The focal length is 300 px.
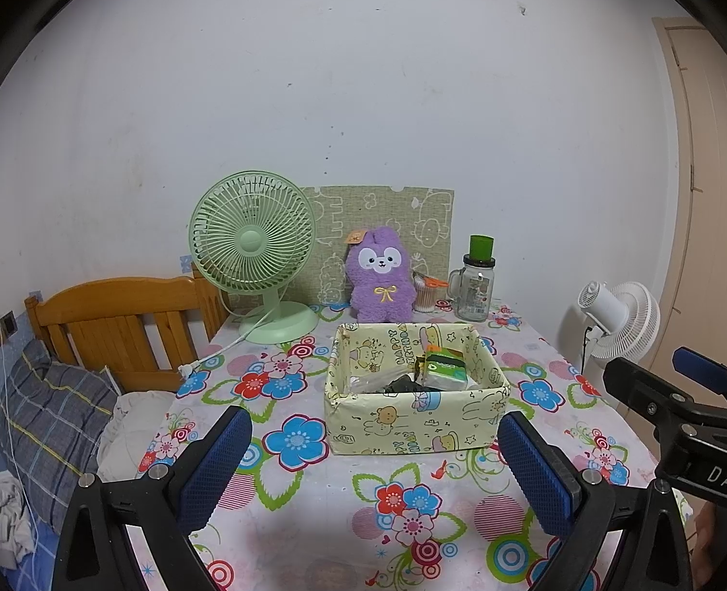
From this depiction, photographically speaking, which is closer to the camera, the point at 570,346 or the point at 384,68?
the point at 384,68

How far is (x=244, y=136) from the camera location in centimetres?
57.2

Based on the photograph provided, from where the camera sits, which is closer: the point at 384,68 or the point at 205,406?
the point at 205,406

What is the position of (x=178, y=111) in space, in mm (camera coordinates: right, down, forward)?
(-449, -461, 516)

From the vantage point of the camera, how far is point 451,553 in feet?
0.610

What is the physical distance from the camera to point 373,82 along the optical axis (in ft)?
1.811

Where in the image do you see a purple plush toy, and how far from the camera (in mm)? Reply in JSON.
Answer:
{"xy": [382, 279], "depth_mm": 603}

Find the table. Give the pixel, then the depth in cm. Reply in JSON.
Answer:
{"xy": [321, 518], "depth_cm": 23.1}

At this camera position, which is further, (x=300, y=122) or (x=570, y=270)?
(x=570, y=270)

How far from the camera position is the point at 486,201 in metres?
0.677

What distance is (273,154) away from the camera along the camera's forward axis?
0.598m

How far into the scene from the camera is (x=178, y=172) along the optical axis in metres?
0.577

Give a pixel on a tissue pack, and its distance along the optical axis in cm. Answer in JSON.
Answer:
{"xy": [447, 370], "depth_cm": 33.3}

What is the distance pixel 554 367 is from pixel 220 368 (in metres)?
0.606

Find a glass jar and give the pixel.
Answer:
[477, 291]

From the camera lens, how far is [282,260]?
47.9 centimetres

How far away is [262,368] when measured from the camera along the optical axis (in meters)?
0.476

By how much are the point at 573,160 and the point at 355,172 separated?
62.7 cm

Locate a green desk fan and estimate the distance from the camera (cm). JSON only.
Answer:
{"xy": [254, 247], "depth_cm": 44.3}

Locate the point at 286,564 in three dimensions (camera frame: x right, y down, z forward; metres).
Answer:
(-0.073, 0.238, 0.179)

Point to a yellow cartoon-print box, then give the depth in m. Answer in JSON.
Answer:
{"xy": [413, 421], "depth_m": 0.277}

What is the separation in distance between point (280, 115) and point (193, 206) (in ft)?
0.969

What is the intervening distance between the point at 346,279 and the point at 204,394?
0.427 m
